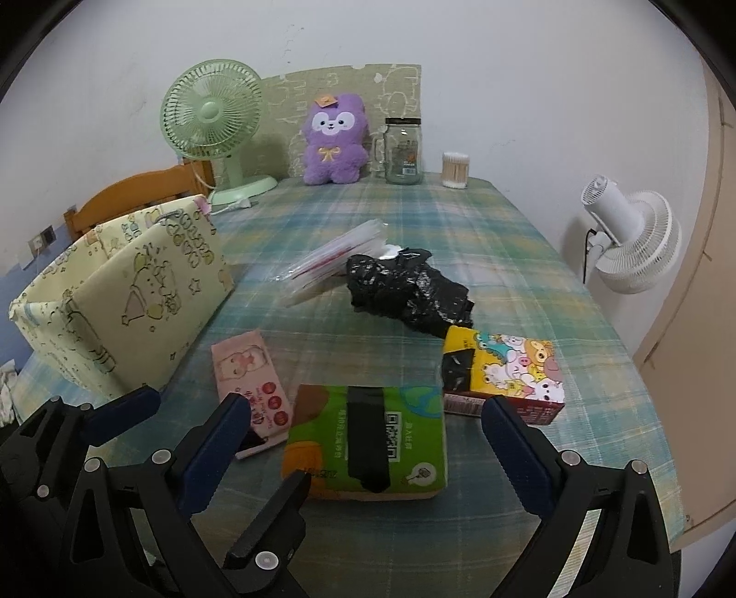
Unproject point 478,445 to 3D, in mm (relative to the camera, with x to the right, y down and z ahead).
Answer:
(60, 69, 132)

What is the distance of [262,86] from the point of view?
48.8cm

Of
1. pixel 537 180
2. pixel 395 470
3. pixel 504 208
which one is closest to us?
pixel 395 470

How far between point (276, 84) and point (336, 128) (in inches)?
9.05

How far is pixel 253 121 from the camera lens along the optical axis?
426mm

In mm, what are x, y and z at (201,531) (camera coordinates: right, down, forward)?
(-83, 109, 94)

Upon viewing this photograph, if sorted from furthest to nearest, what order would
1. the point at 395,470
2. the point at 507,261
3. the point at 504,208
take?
the point at 504,208 → the point at 507,261 → the point at 395,470

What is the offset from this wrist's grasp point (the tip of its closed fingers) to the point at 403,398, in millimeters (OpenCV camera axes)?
(16, 2, 0)

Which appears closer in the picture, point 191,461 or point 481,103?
point 191,461

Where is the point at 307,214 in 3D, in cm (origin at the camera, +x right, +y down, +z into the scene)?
(-8.9, -15.5, 40.5)

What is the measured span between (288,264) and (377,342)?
14.8 centimetres

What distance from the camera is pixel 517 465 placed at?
0.07 metres

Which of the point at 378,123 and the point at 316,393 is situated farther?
the point at 378,123

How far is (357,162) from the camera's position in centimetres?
53.1

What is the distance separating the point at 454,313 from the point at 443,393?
0.07 m

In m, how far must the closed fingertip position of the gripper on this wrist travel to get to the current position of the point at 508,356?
0.08

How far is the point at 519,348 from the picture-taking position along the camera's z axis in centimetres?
14.8

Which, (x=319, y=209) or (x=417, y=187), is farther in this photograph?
(x=417, y=187)

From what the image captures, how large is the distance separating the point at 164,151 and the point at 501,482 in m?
1.00

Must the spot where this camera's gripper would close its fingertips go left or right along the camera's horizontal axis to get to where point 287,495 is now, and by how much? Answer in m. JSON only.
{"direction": "left", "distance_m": 0.030}

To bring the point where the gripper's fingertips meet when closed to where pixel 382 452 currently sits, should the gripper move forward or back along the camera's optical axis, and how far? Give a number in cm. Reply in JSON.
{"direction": "back", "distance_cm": 1.9}

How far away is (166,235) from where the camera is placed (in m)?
0.15

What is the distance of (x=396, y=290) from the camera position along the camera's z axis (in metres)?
0.20

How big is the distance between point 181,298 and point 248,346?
0.07 meters

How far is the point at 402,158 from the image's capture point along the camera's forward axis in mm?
491

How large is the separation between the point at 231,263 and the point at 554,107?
77.3 centimetres

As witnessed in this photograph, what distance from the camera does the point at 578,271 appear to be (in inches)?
27.52
